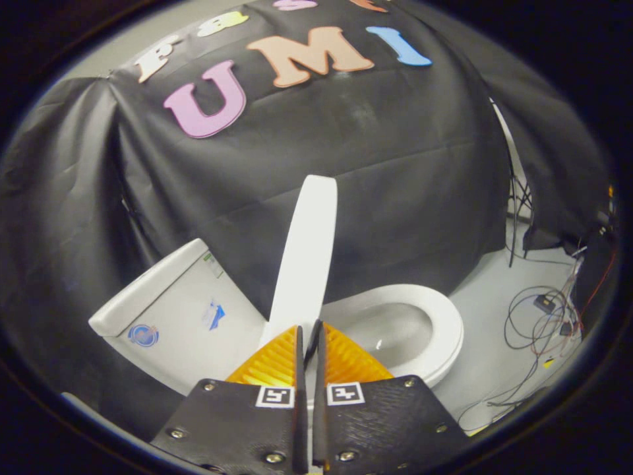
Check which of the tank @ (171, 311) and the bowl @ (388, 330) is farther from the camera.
The bowl.
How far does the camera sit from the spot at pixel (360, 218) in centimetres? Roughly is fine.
~72 cm.
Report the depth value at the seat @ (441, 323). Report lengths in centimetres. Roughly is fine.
~34 cm.
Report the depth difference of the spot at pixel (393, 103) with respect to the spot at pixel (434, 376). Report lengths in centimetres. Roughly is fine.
~30 cm.
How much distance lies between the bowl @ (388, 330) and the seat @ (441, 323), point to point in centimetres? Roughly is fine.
~15 cm.
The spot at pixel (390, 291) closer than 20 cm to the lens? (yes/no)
No.
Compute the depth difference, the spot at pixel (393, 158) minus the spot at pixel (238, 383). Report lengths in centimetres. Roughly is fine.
~57 cm.
